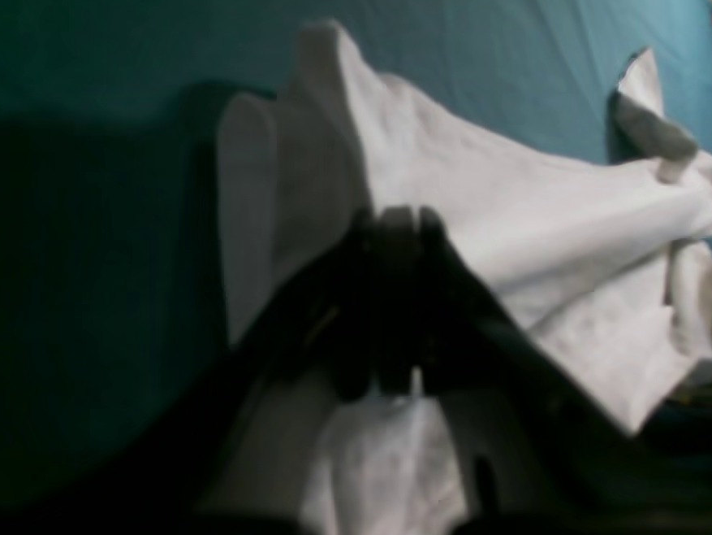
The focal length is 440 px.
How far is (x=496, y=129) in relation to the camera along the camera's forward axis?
250mm

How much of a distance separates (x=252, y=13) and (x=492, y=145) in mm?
138

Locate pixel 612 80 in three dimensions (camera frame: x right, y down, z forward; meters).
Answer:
(0.248, -0.181, 0.407)

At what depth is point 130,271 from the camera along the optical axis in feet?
0.40

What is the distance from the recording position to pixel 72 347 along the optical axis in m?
0.11

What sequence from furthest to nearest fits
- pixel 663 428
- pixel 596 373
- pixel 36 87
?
pixel 663 428
pixel 596 373
pixel 36 87

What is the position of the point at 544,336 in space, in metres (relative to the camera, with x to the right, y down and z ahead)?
(0.112, 0.041, 0.252)

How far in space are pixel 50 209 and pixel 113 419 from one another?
54mm

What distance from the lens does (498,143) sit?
0.797 feet

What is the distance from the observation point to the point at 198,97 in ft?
0.46

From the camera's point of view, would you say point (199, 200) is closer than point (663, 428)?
Yes

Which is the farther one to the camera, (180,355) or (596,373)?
(596,373)

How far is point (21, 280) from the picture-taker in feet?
0.35

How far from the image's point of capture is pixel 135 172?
0.413 ft

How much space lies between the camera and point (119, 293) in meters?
0.12

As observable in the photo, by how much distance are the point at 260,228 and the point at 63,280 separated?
0.05 m

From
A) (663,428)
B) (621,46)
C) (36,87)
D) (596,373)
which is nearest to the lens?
(36,87)

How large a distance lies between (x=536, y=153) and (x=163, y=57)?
0.22 metres

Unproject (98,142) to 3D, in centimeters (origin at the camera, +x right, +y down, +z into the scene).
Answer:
(-6.6, -3.2, 12.1)

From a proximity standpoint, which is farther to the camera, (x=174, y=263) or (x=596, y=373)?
(x=596, y=373)

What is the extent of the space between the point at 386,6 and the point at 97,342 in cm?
18.0

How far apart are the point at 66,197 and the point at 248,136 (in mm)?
50

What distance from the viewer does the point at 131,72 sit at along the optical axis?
12.9cm
